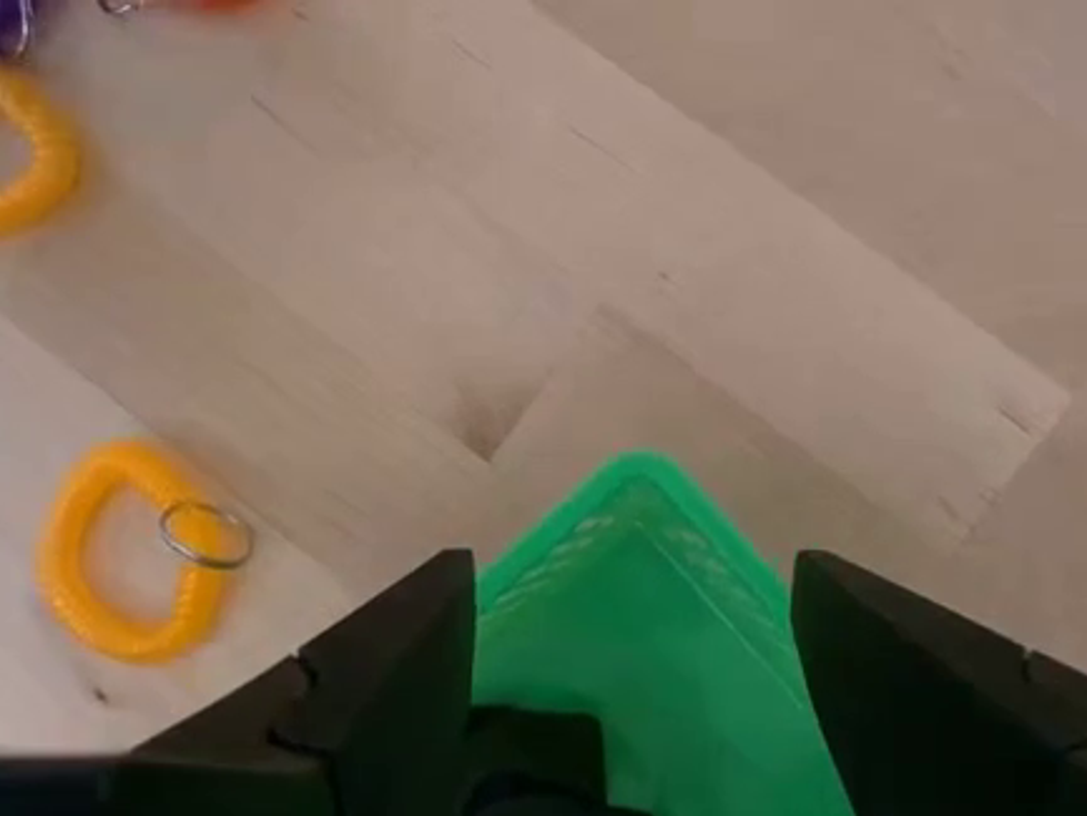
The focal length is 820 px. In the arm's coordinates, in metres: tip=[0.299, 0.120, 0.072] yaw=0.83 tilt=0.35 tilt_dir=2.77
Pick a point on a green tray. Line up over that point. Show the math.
Green tray: at (631, 598)
Where the gripper would land: (662, 516)
Error right in the image ≈ -0.007 m
Error up in the image ≈ -0.020 m
Image right, in the arm's axes = (cos(yaw), sin(yaw)) = (cos(0.83), sin(0.83)) = (0.675, 0.738)
Image up, in the arm's axes = (-sin(yaw), cos(yaw)) = (-0.738, 0.675)
Move = error right × image right + error up × image up = -0.007 × (0.675, 0.738) + (-0.020) × (-0.738, 0.675) = (0.010, -0.019) m
Goal = tip + move = (0.299, 0.120) + (0.010, -0.019) = (0.309, 0.101) m
Length of the move = √(0.010² + (-0.019)²) = 0.021 m
Already lined up (within 0.02 m)? 0.021 ≥ 0.02, so no
